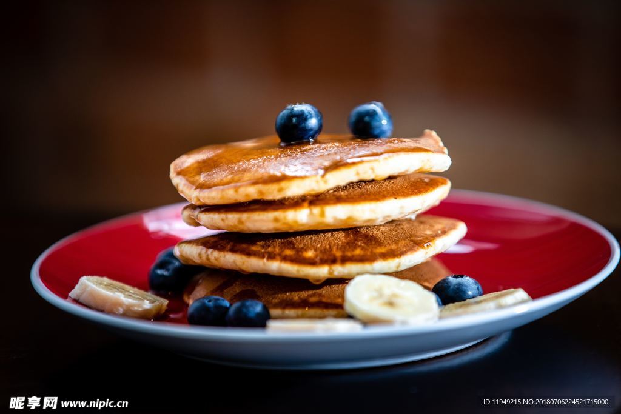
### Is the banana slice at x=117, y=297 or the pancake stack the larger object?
the pancake stack

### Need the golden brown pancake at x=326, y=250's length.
roughly 97 millimetres

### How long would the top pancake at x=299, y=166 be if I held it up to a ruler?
roughly 95 millimetres

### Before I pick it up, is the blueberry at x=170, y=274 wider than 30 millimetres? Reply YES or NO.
NO

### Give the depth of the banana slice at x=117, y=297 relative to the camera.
roughly 352 millimetres

